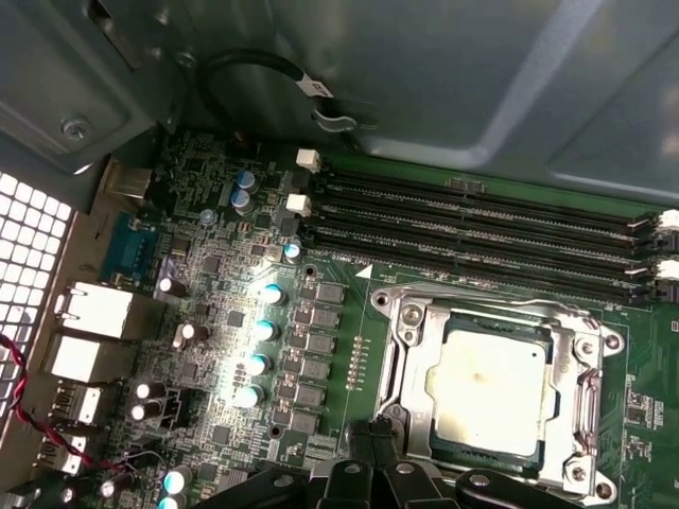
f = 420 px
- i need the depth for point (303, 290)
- 179 mm, roughly.
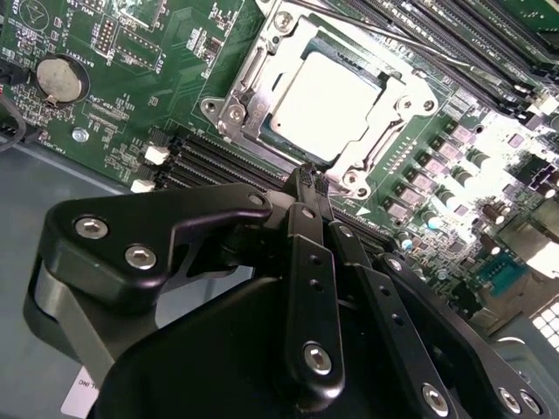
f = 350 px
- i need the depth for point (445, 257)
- 219 mm, roughly.
